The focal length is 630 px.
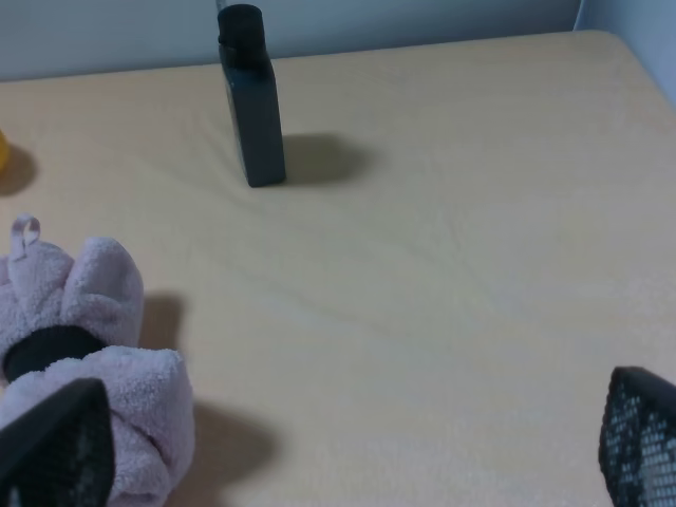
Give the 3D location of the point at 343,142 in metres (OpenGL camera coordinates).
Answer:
(0.007, 0.103, -0.568)

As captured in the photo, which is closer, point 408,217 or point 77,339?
point 77,339

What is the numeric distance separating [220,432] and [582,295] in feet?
0.867

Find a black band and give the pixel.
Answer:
[79, 350]

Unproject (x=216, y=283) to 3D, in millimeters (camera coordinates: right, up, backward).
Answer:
(-88, -19, -467)

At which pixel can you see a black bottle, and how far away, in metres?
(251, 97), 0.467 metres

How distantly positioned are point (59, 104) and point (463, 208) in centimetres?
39.5

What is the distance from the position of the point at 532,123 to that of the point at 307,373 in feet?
1.057

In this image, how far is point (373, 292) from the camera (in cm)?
45.8

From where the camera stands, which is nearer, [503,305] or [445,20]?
[503,305]

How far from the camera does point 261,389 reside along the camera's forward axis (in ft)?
1.344

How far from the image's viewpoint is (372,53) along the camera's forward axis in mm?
659

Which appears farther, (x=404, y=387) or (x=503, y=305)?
(x=503, y=305)

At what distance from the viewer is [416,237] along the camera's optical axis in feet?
1.614

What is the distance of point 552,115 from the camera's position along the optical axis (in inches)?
23.02

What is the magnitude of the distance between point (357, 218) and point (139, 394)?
23.9cm

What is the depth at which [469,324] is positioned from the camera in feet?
1.437

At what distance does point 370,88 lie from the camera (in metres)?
0.619

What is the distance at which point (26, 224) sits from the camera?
1.290ft
